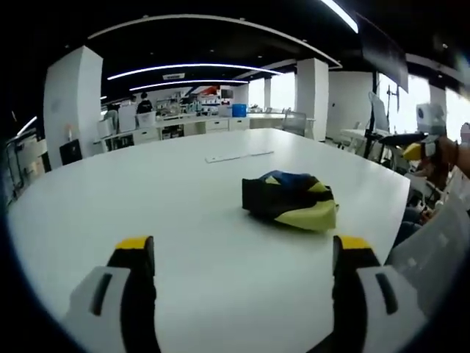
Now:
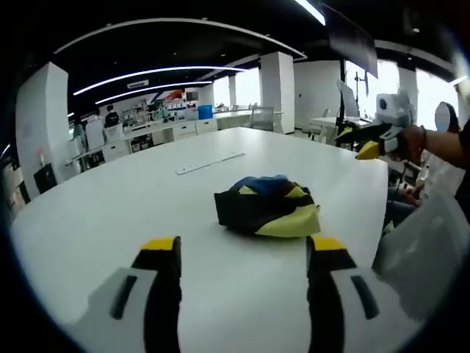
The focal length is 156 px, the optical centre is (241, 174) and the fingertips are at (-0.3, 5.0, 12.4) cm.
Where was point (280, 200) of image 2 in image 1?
[303, 193]
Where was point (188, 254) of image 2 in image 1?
[204, 238]
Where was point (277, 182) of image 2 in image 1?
[301, 177]
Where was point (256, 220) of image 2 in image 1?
[278, 208]
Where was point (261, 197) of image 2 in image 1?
[284, 188]
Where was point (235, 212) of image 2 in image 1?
[259, 199]
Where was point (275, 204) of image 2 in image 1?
[297, 196]
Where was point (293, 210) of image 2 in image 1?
[313, 204]
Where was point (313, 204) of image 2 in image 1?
[333, 201]
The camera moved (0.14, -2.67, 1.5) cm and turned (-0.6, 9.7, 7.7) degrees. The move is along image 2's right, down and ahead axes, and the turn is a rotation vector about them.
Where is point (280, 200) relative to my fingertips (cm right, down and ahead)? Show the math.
In image 1: (303, 193)
Lens distortion: small
Corrected for the turn = (303, 193) rotated by (0.6, -9.7, -7.7) degrees = (276, 184)
Disparity in y = 184 − 200 = -16 px
Pixels from centre = 184 − 174 = 10 px
Depth = (focal length × move down − pixels from centre × move ahead) / disparity = (156 × (-2.67) − 10 × 1.5) / (-16) = (-416.52 − 15) / (-16) = -431.52 / (-16) = 27.0 cm
Right of the camera ≈ 7.1 cm
Down from the camera ≈ 4.7 cm
From the fingertips = (right, down, depth) − fingertips = (7.1, 4.7, 27.0) − (-0.3, 5.0, 12.4) = (7.4, -0.3, 14.6) cm
Between the fingers? no
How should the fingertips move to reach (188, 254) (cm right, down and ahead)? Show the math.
In image 1: (204, 238)
Lens distortion: too large to triangulate
Depth ≈ 22.3 cm
Right of the camera ≈ -8.8 cm
Down from the camera ≈ 13.4 cm
From the fingertips = (right, down, depth) − fingertips = (-8.8, 13.4, 22.3) − (-0.3, 5.0, 12.4) = (-8.5, 8.4, 9.9) cm
Between the fingers? no
